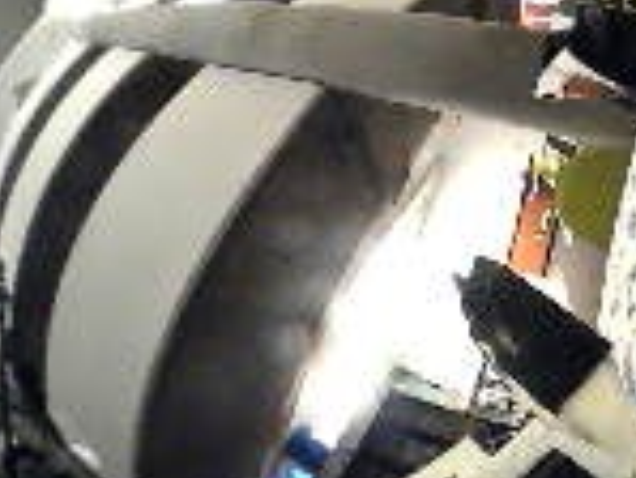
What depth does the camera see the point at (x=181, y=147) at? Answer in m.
2.34 m.
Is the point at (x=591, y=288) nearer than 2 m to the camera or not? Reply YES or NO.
NO.
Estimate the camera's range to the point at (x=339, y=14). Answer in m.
1.83 m.
